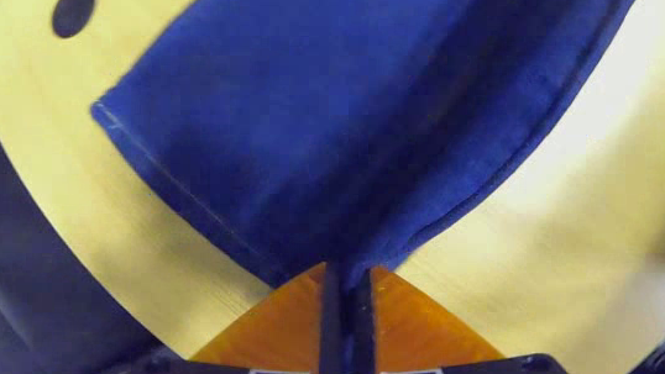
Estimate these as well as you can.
[request] What distance is the spot at pixel (565, 346) from the camera at?
[reply] From the look of it, the spot at pixel (565, 346) is 21.4 centimetres from the camera.
[request] So how far away from us is the spot at pixel (575, 127) in this picture?
[reply] The image puts the spot at pixel (575, 127) at a depth of 19.8 centimetres.
[request] please estimate depth for the spot at pixel (41, 194)
[reply] The spot at pixel (41, 194) sits 22.9 centimetres from the camera.
[request] Quick check: how far is the spot at pixel (282, 216) from the spot at pixel (575, 127)?
[reply] The spot at pixel (282, 216) and the spot at pixel (575, 127) sit about 17.5 centimetres from each other.
[request] In this picture, how far from the camera is the spot at pixel (213, 204)?
[reply] The image puts the spot at pixel (213, 204) at a depth of 21.2 centimetres.
[request] From the camera's point of view, is the spot at pixel (503, 200) more than 27 centimetres away?
[reply] No
[request] Estimate the distance from the camera to the spot at pixel (282, 216).
[reply] The spot at pixel (282, 216) has a depth from the camera of 20.9 centimetres.
[request] How far back from the lens is the spot at pixel (605, 274)?
[reply] The range from the camera to the spot at pixel (605, 274) is 20.7 centimetres.
